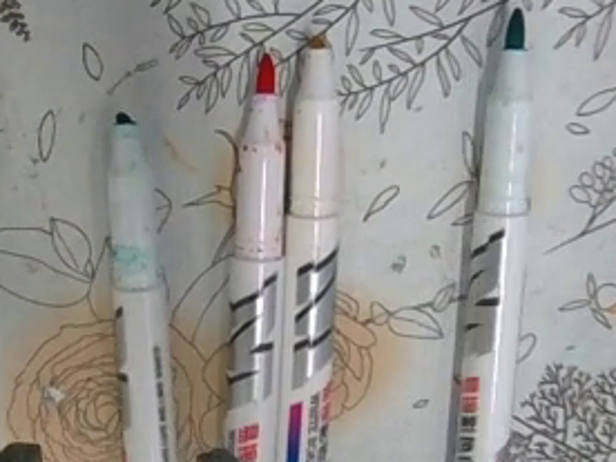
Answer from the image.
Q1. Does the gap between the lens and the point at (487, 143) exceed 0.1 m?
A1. yes

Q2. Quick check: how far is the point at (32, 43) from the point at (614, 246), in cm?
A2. 12.1 cm

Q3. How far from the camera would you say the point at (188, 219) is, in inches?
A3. 7.2 in

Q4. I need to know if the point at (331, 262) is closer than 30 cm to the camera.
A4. yes

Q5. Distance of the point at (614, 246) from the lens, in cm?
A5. 20.9 cm

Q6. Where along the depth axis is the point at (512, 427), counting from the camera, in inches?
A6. 8.3 in

